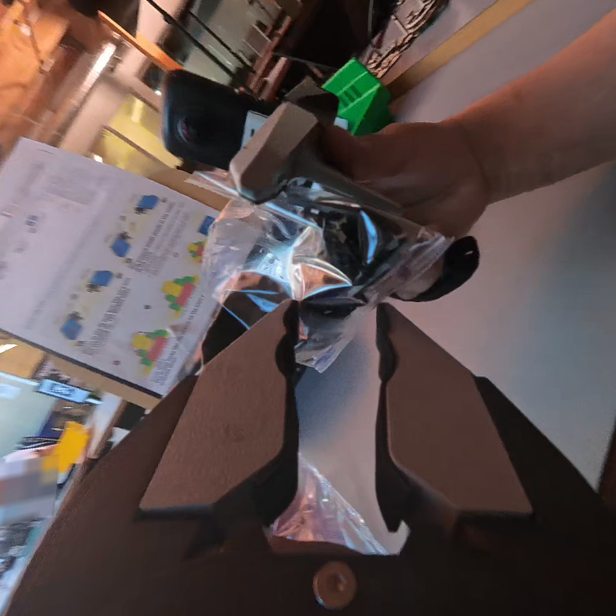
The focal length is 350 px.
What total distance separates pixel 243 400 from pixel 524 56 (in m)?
0.483

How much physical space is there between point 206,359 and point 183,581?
0.366 feet

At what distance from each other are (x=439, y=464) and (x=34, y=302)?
612 mm

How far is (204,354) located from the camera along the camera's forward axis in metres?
0.158

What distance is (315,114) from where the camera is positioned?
160 millimetres

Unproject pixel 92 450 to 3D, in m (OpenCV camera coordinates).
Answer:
(-0.980, 0.671, 1.681)

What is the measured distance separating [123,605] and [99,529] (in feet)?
0.056

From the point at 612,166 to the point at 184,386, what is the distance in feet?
0.988

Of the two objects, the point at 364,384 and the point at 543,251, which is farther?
the point at 364,384

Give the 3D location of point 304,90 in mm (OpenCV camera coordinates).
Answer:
(0, -90, 158)

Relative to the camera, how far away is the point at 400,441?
72mm

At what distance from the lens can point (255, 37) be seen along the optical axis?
203.75 inches

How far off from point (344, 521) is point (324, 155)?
0.264 meters

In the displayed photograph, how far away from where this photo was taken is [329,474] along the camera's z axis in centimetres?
31.0

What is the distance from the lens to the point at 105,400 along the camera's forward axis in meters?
2.156

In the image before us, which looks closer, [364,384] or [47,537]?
[47,537]

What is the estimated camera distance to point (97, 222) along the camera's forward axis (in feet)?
1.849

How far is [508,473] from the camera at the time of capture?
63mm

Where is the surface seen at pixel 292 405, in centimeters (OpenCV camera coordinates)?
(-0.3, 2.4, 8.5)

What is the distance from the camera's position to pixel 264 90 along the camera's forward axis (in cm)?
222.7

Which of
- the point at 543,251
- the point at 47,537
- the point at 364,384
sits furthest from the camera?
the point at 364,384

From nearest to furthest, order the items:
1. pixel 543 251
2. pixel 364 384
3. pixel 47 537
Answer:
pixel 47 537, pixel 543 251, pixel 364 384
